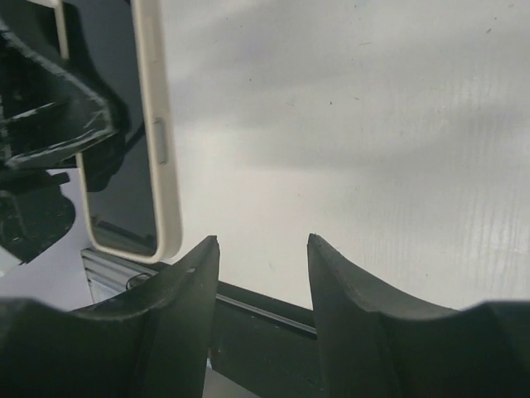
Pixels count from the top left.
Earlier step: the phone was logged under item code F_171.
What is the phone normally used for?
It is normally used for making calls, sending messages and running apps.
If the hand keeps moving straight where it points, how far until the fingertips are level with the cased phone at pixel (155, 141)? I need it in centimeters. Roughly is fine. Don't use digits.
two centimetres
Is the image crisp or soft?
The image is rather soft, with slightly blurred edges.
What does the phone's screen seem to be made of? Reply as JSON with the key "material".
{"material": "glass"}
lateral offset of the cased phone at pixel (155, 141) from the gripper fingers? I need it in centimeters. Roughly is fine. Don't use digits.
four centimetres left
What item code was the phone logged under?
The phone was logged under item code F_171.
